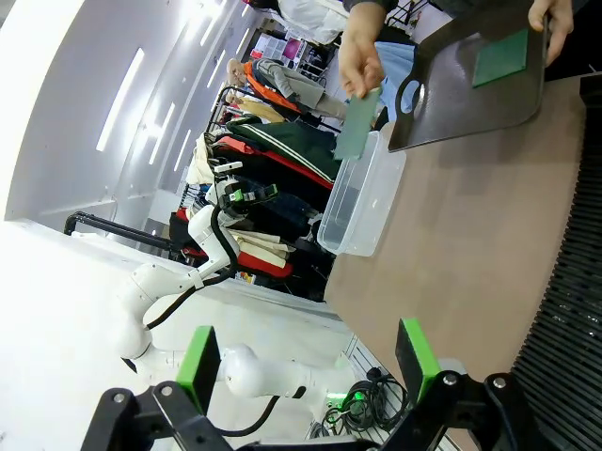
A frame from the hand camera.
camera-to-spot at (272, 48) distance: 7.21 m.
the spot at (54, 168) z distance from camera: 2.05 m.
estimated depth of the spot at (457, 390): 0.10 m.
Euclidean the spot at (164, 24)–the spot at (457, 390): 4.12 m.
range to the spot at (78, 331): 1.74 m.
